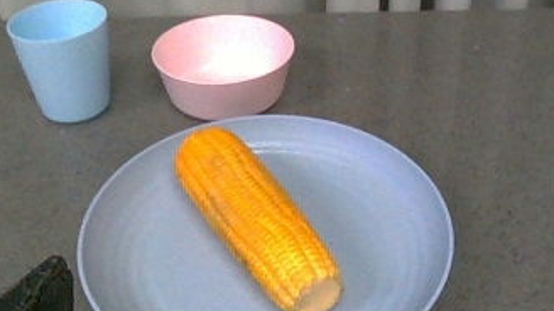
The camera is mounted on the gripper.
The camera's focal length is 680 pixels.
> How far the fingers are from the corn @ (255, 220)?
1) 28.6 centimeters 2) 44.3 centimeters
1
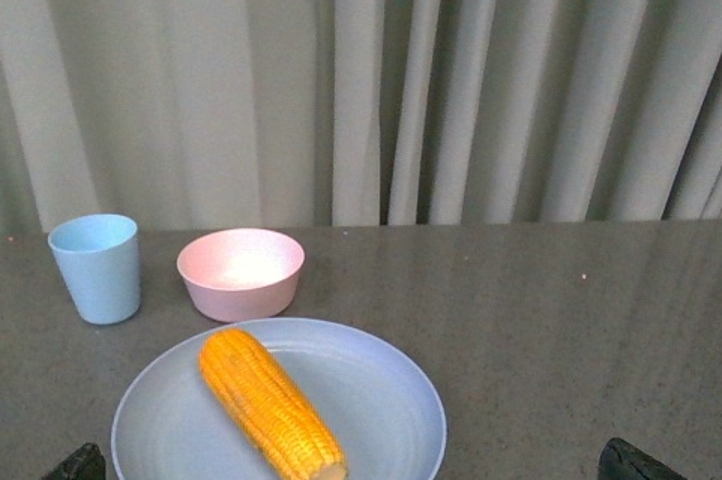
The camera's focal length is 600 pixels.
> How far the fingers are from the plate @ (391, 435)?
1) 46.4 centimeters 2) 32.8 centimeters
2
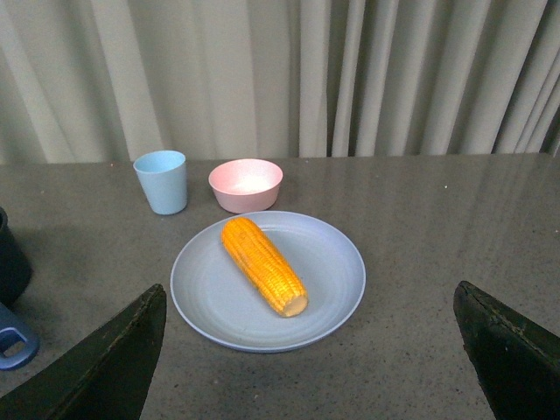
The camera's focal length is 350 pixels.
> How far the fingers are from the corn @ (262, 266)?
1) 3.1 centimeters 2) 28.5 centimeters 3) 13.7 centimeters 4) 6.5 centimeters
2
